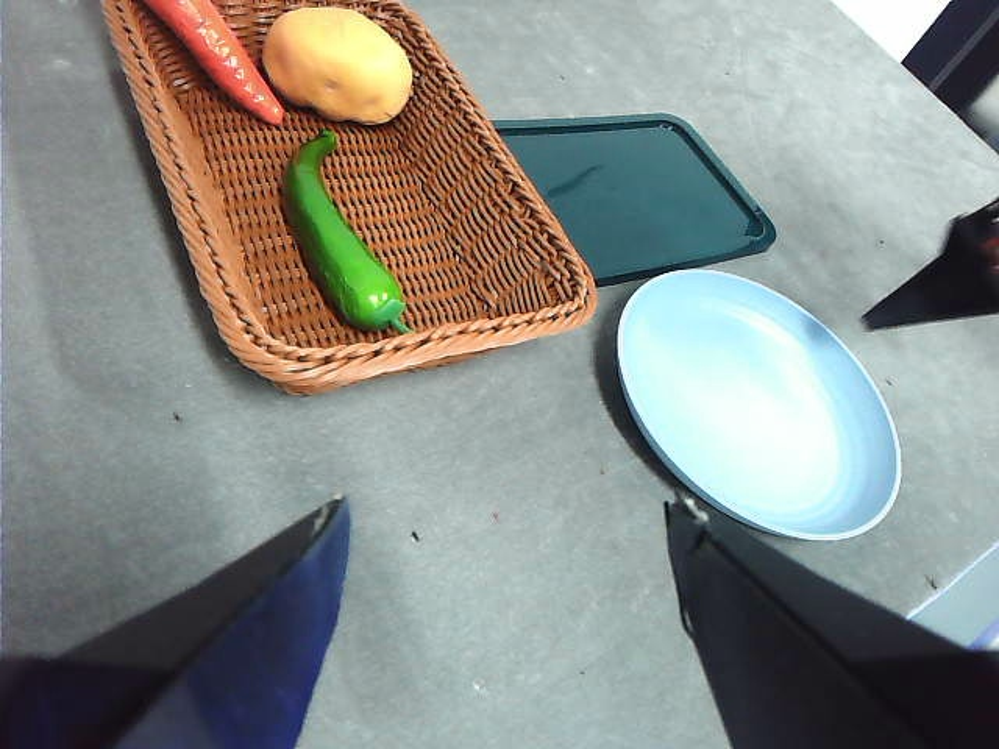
To drag the carrot across to the brown wicker basket located at (501,202), does it go up or down in the image? Answer: Down.
For the brown wicker basket located at (501,202) to end up at the carrot, does it shift right or left? Answer: Left.
Taking the brown wicker basket located at (501,202) as the reference point, is the dark-green pepper to the right or to the left in the picture? Answer: Left.
Is the end effector positioned to the left of the potato? Answer yes or no. Answer: No.
Which direction in the image, down or up, should the potato be moved toward the dark-green pepper? Answer: Down.
